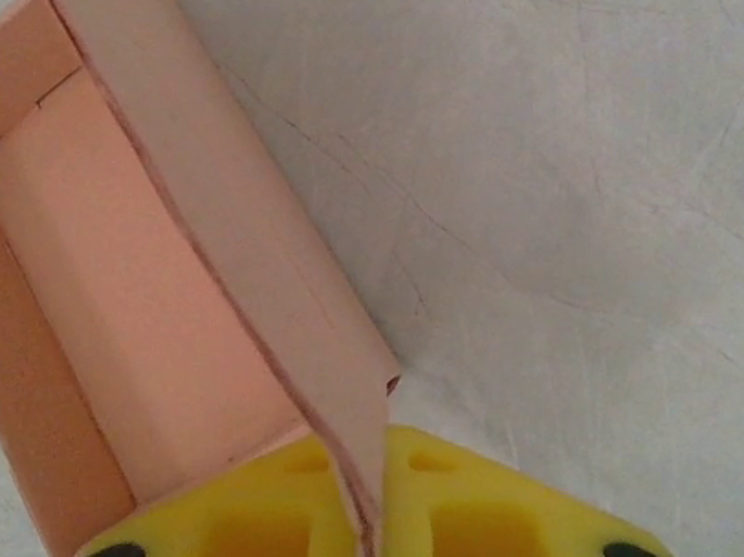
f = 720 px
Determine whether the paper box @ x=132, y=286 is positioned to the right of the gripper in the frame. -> No
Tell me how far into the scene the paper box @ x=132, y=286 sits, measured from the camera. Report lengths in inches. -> Roughly 9.4 inches
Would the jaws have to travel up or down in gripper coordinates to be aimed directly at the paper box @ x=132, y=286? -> Down
